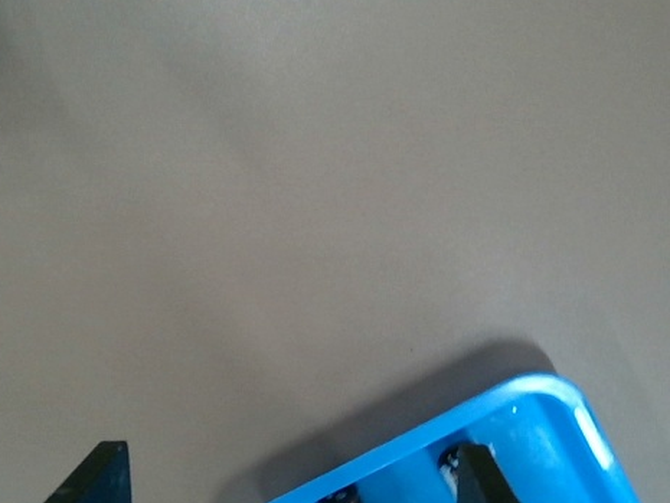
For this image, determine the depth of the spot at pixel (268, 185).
350 millimeters
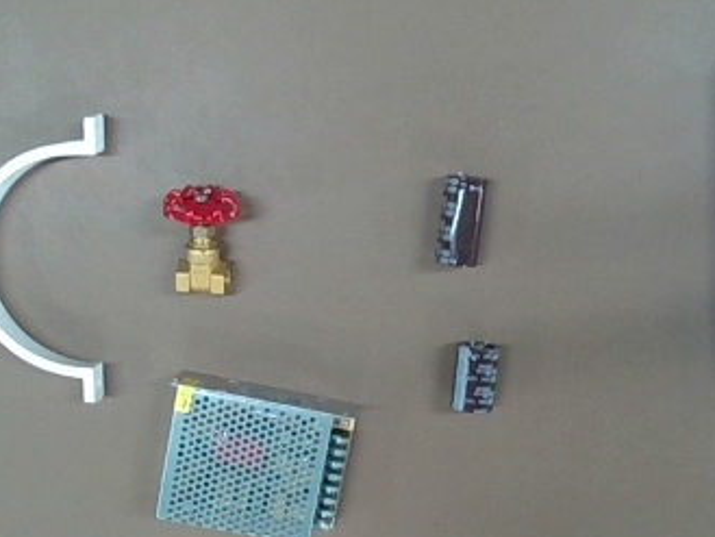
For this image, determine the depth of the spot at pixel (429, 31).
587 millimeters
